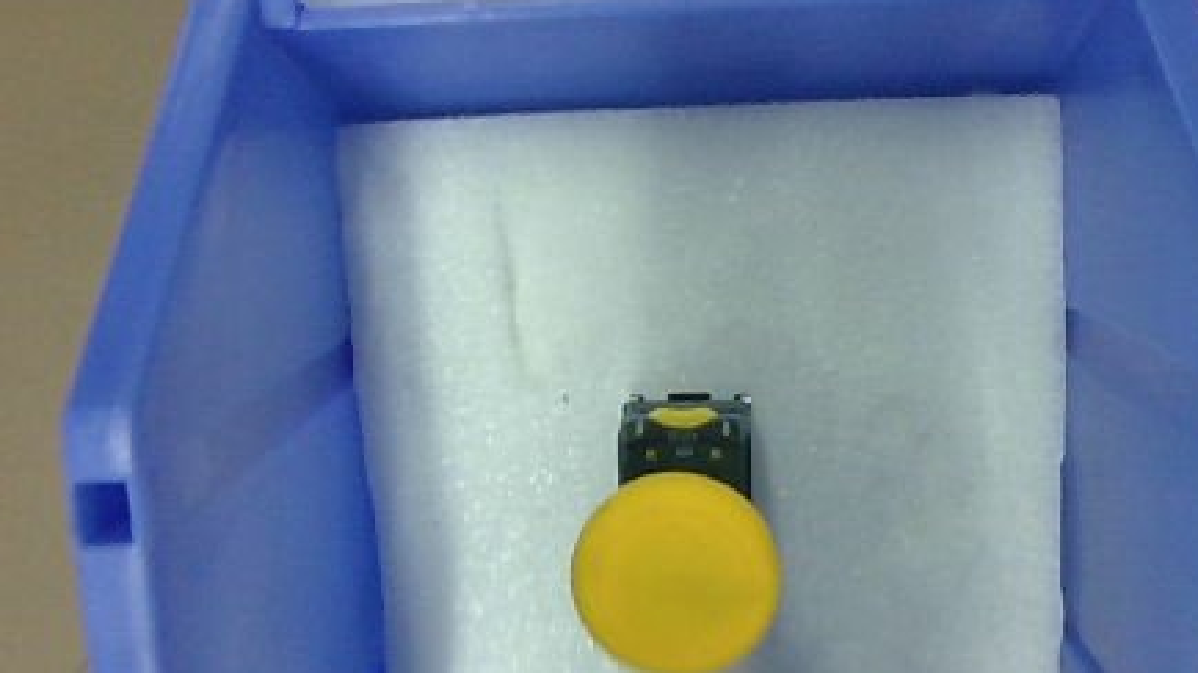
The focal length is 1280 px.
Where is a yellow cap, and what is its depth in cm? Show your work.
Position in the image: (672, 561)
Edges: (572, 575), (779, 575)
Apparent span = 779 - 572 = 207 px
Physical span ~ 3.8 cm
Distance = focal length * physical span / apparent span = 1280 * 3.8 / 207 = 23.5 cm
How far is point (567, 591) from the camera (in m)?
0.309
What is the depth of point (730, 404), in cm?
29.3
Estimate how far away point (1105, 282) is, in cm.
27.4
